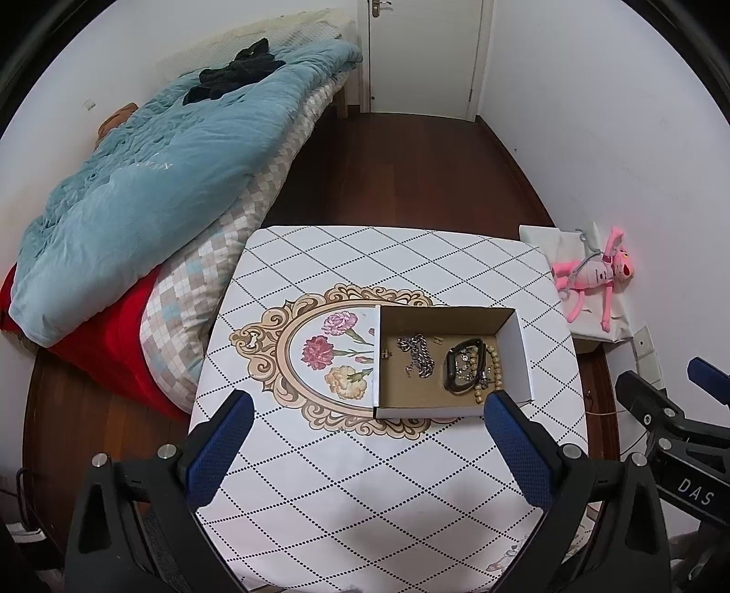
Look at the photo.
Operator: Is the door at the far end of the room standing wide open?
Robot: No, the door is shut.
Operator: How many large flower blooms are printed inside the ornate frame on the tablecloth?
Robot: There are three large blooms.
Operator: need distance the open cardboard box at x=515, y=360 to the blue quilt at x=146, y=182
Use centimeters. A rough figure will do.
Robot: Close to 63 cm.
Operator: Estimate how far from the lens the open cardboard box at x=515, y=360 is. Use centimeters. A rough figure will do.
Robot: About 30 cm.
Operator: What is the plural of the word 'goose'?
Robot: The plural of 'goose' is 'geese'.
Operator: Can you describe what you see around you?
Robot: I'm in a bedroom with a dark wood floor, and in front of me is a table with a white diamond-patterned cloth and an open box holding a silver chain, a black band and some beads. A bed with a blue quilt is on the left, and a pink soft toy lies on a white cloth by the right wall. My two gripper fingers with blue pads reach in from the bottom of the view.
